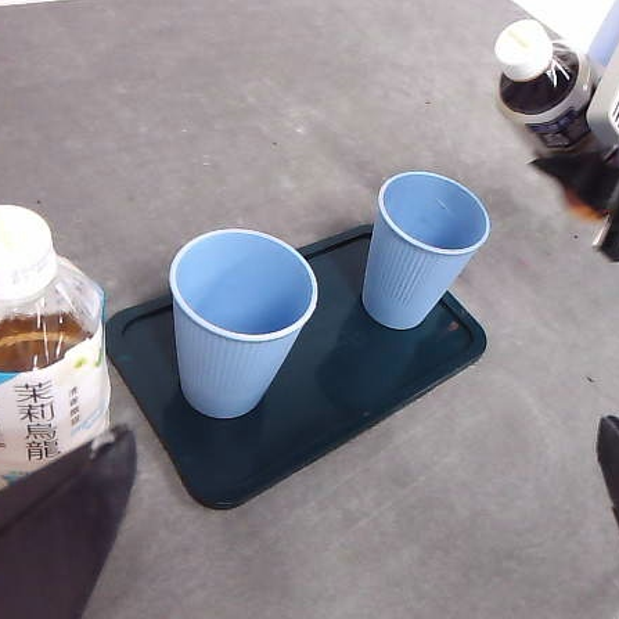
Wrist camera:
The blue cup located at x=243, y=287, compared to the bottle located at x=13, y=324, appears on the right side in the image.
Carrying the tray located at x=351, y=370 to the blue cup means a horizontal move to the left in the frame.
the depth move for the blue cup to reach the bottle, relative to the camera, is closer
